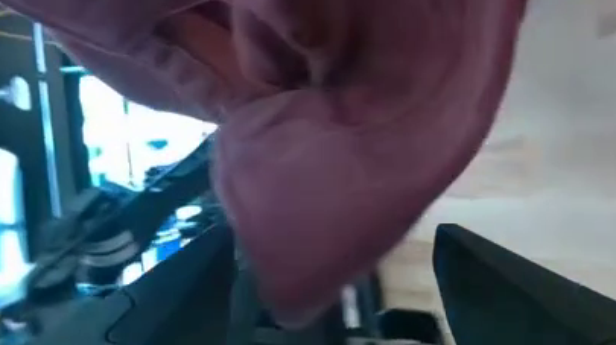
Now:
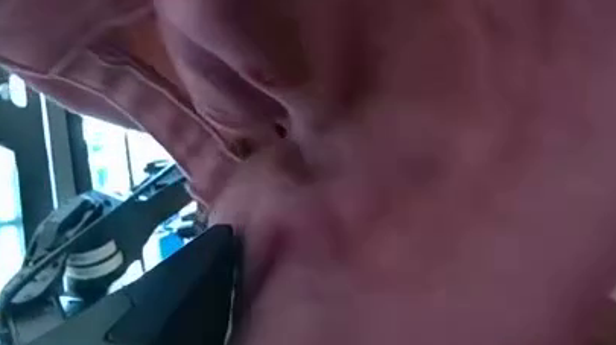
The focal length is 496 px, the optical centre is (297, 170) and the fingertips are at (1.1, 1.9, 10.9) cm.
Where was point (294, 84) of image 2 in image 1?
[319, 44]
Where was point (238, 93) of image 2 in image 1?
[274, 56]
